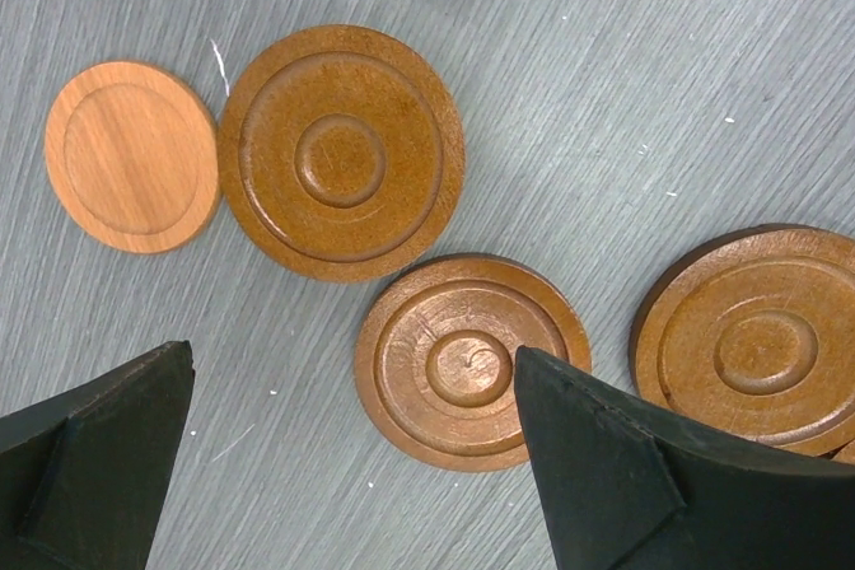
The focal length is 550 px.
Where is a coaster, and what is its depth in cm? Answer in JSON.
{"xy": [340, 127], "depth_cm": 23.8}
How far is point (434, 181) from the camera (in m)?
0.24
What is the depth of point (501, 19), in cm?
22.3
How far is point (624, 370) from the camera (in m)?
0.26
